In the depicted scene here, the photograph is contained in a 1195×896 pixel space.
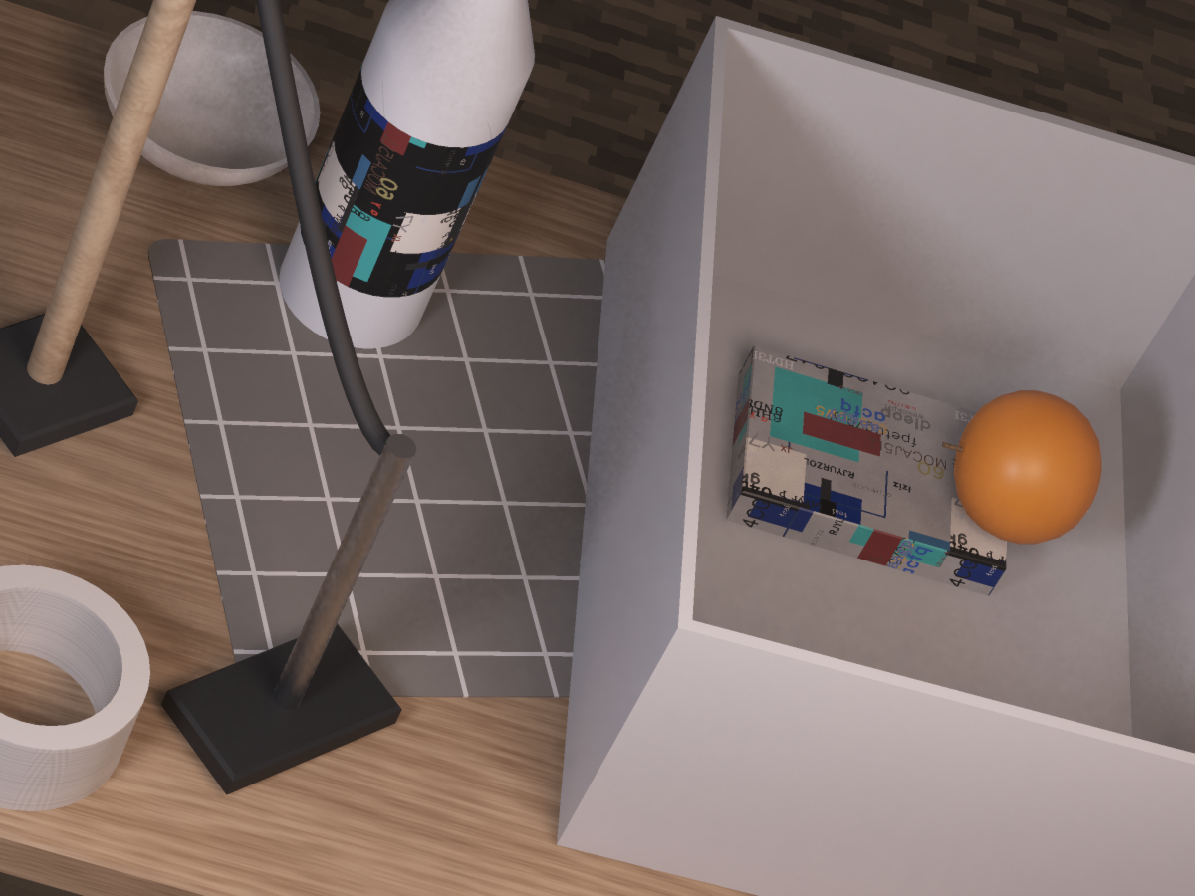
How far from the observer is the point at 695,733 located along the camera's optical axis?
1870 mm

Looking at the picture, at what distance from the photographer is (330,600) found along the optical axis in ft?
6.098

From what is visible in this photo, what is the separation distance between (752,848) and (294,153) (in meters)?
0.401

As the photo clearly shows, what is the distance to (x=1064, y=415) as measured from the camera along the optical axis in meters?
2.080

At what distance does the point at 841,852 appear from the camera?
6.328ft

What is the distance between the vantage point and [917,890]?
1947 millimetres

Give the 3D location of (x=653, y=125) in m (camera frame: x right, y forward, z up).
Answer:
(0.047, 3.492, 0.270)

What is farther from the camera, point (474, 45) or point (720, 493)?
point (720, 493)

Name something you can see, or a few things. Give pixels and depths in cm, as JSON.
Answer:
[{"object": "box", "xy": [855, 471], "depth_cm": 211.8}]

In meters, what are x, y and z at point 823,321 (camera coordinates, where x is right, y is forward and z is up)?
(0.120, 2.217, 0.068)

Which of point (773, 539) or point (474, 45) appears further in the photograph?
point (773, 539)

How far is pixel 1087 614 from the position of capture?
2.141 metres

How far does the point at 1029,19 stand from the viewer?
374.6 centimetres

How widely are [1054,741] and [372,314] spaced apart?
43.3 centimetres

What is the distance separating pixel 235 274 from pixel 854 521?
0.336 metres

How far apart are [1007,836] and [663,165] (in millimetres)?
410

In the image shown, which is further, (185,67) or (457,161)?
(185,67)

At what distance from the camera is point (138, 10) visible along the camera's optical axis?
3.380 metres
